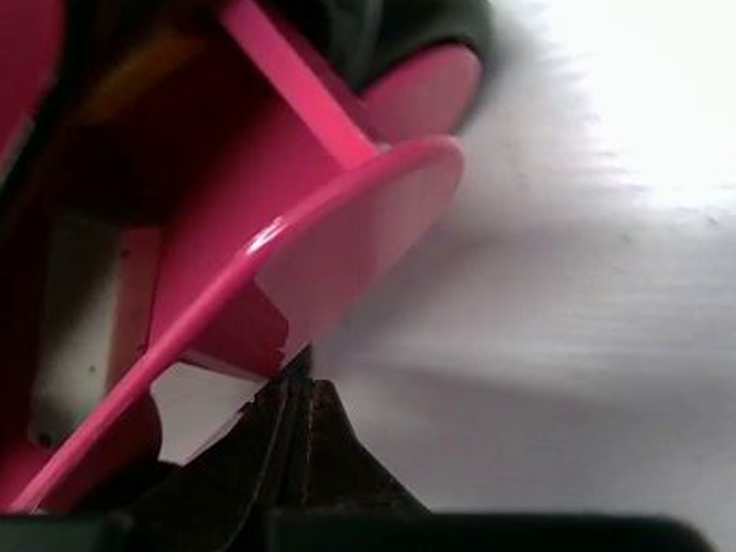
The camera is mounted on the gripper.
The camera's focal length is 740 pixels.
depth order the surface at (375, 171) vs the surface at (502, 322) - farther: surface at (502, 322)
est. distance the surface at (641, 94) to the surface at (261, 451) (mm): 124
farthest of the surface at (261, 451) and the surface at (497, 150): surface at (497, 150)
